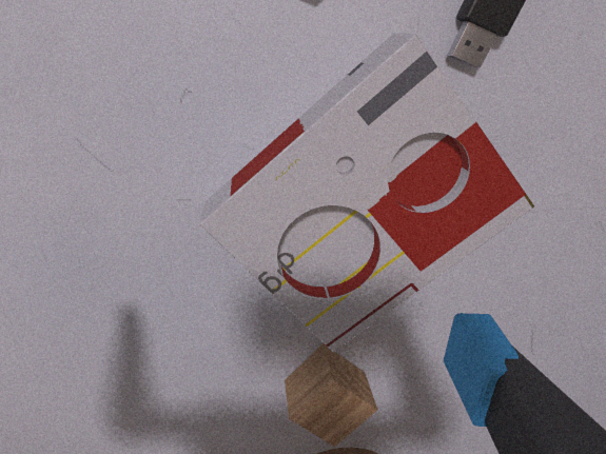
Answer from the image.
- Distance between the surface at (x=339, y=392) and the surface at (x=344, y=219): 0.07 m
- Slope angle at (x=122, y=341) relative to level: 0°
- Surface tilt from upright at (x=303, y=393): 0°
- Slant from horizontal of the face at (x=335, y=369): 90°
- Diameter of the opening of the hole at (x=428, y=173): 0.03 m
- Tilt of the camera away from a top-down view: 24°
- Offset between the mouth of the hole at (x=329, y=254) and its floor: 0.01 m
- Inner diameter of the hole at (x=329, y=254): 0.04 m
